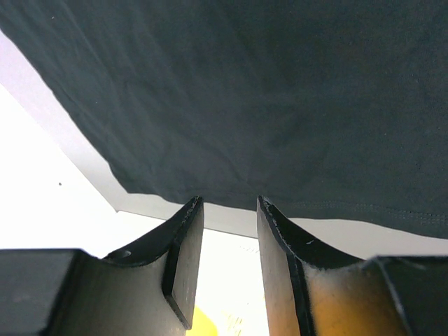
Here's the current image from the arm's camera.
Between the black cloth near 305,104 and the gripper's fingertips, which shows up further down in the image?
the gripper's fingertips
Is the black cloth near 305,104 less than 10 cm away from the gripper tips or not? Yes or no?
yes
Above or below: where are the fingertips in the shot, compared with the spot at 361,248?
above
